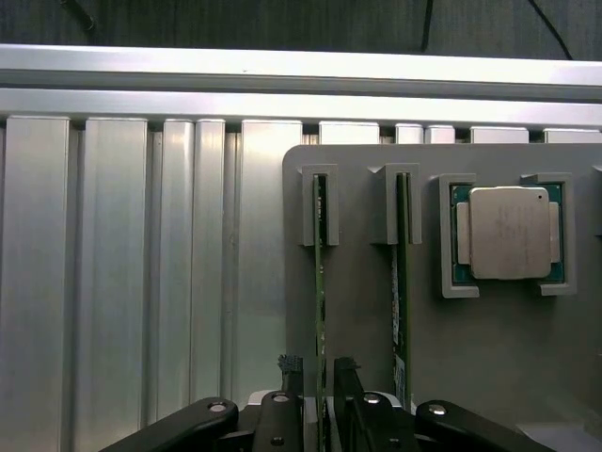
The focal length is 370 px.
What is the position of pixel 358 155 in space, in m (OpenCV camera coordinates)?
(0.029, -0.037, 0.184)

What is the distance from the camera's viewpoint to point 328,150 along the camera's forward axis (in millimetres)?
185

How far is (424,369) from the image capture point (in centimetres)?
18.0

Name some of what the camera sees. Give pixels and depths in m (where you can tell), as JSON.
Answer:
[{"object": "square silver-lidded CPU", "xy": [509, 233], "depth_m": 0.170}, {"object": "ram", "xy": [321, 272]}]

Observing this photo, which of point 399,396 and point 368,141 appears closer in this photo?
point 399,396

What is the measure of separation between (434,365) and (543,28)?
129.6 centimetres

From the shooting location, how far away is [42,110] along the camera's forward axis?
0.186m

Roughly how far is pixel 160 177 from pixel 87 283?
0.064 m

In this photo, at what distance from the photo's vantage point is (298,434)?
0.090m

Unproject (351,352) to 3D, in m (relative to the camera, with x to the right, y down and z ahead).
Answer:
(0.025, 0.059, 0.179)

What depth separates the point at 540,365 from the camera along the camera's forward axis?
0.183 meters

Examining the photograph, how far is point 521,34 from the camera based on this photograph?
1.079 m

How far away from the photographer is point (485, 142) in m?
0.192

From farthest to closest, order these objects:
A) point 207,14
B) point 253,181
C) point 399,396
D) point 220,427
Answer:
point 207,14 → point 253,181 → point 399,396 → point 220,427

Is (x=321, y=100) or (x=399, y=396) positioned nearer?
(x=399, y=396)

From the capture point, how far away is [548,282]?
0.174 metres

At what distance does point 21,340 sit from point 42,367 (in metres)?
0.017

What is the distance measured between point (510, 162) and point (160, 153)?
7.03 inches
